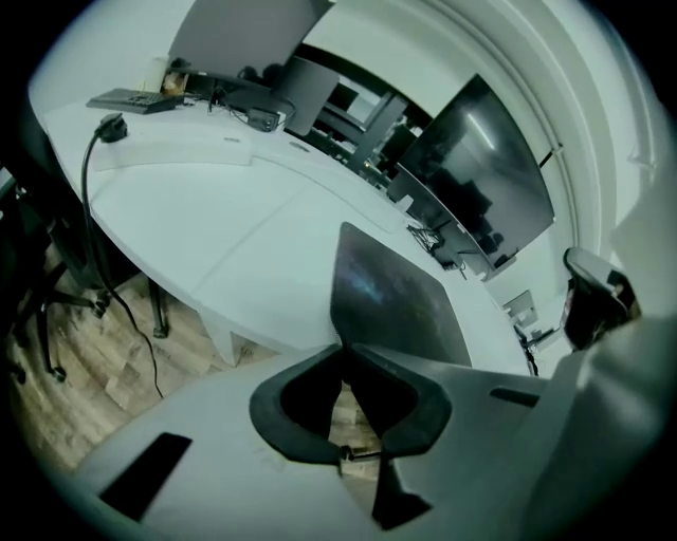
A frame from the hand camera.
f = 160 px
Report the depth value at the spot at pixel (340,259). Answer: 17.2 cm
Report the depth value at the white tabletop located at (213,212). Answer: 11.5 cm
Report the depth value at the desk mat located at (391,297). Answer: 17.3 cm
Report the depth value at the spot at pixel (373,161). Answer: 71.7 cm
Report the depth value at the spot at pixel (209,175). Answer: 13.6 cm
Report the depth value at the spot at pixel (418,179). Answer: 38.3 cm
